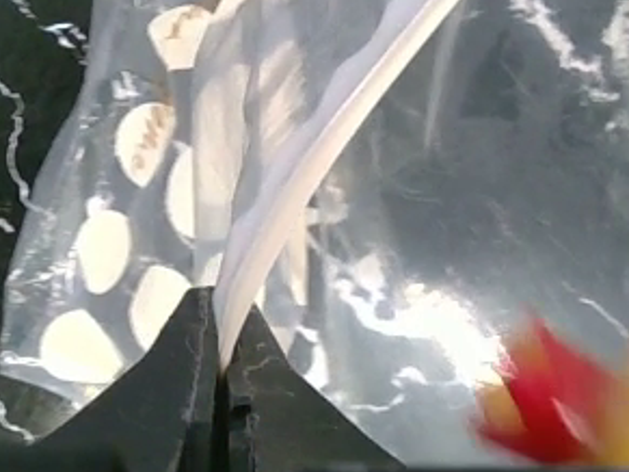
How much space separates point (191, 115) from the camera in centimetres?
32.7

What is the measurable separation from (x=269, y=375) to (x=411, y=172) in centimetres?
24.0

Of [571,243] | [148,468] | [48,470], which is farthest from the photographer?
[571,243]

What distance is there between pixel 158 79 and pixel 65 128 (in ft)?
0.137

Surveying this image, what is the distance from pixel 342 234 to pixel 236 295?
0.210 m

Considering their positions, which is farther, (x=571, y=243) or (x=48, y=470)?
(x=571, y=243)

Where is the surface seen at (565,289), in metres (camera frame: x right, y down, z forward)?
(0.099, 0.021, 0.346)

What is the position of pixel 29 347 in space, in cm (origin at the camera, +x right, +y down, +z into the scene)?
(-11.5, 4.5, 33.1)

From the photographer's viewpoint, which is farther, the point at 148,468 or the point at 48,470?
the point at 148,468

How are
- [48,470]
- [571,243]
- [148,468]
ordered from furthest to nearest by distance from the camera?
[571,243] → [148,468] → [48,470]

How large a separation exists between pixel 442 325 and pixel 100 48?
0.567ft

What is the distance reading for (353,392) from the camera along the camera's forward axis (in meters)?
0.341

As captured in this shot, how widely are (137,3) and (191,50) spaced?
2.8 centimetres

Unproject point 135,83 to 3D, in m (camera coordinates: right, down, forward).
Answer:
(-0.071, -0.060, 0.324)

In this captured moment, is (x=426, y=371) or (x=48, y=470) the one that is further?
(x=426, y=371)

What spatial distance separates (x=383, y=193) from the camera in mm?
336

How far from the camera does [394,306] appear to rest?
338 millimetres

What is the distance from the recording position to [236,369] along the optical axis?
0.106 metres

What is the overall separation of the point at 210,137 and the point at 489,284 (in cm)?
12.4

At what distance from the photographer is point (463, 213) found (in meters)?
0.337

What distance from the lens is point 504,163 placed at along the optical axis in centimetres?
33.8

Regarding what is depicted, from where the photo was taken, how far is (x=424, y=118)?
0.335m

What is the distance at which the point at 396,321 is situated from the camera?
33.9 centimetres
